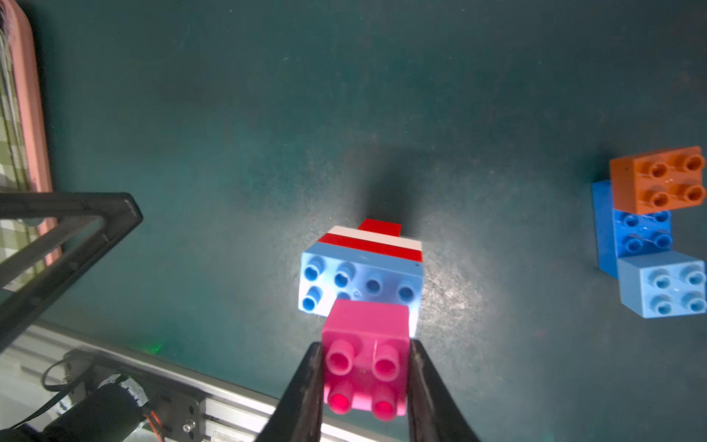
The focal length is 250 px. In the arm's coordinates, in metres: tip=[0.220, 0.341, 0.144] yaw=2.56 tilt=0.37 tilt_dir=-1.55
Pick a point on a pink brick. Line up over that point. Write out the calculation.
Pink brick: at (365, 329)
Where the gripper would land: (357, 359)
Error right in the picture ≈ 0.004 m
Error up in the picture ≈ 0.017 m
Picture right, in the arm's axes = (cos(yaw), sin(yaw)) = (cos(2.56), sin(2.56)) = (-0.836, 0.549)
Picture up, in the arm's axes = (-sin(yaw), cos(yaw)) = (-0.549, -0.836)
Move = error right × picture right + error up × picture up = 0.004 × (-0.836, 0.549) + 0.017 × (-0.549, -0.836) = (-0.013, -0.012) m
Target = tip + move = (0.220, 0.341) + (-0.013, -0.012) = (0.207, 0.329) m
Distance to move = √((-0.013)² + (-0.012)²) = 0.018 m
Lined up to begin with (within 0.02 m)? 0.018 < 0.02, so yes
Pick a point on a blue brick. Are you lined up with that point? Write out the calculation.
Blue brick: at (639, 234)
Where the gripper would land: (357, 359)
Error right in the picture ≈ 0.167 m
Error up in the picture ≈ 0.030 m
Picture right, in the arm's axes = (cos(yaw), sin(yaw)) = (cos(2.56), sin(2.56)) = (-0.836, 0.549)
Picture up, in the arm's axes = (-sin(yaw), cos(yaw)) = (-0.549, -0.836)
Move = error right × picture right + error up × picture up = 0.167 × (-0.836, 0.549) + 0.030 × (-0.549, -0.836) = (-0.156, 0.067) m
Target = tip + move = (0.220, 0.341) + (-0.156, 0.067) = (0.064, 0.408) m
Distance to move = √((-0.156)² + 0.067²) = 0.170 m
Lined up (within 0.02 m)? 0.170 ≥ 0.02, so no
